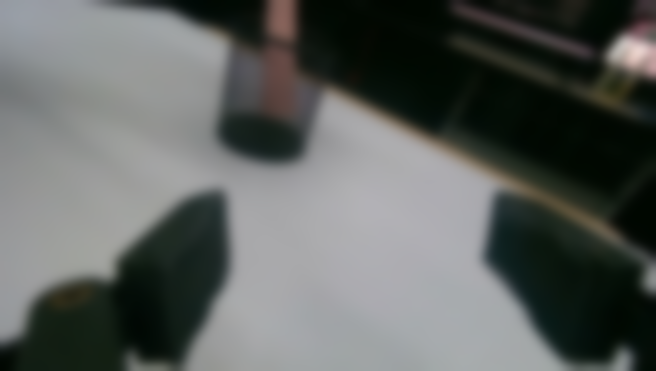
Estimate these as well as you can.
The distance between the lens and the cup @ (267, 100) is 25.9 cm.
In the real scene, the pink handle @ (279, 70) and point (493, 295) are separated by 22.0 cm, point to point.
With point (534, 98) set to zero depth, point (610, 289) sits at -144.2 cm.
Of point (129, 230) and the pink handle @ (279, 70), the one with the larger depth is the pink handle @ (279, 70).
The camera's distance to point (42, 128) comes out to 23.3 cm.
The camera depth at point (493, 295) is 23.1 cm.
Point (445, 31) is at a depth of 148.5 cm.
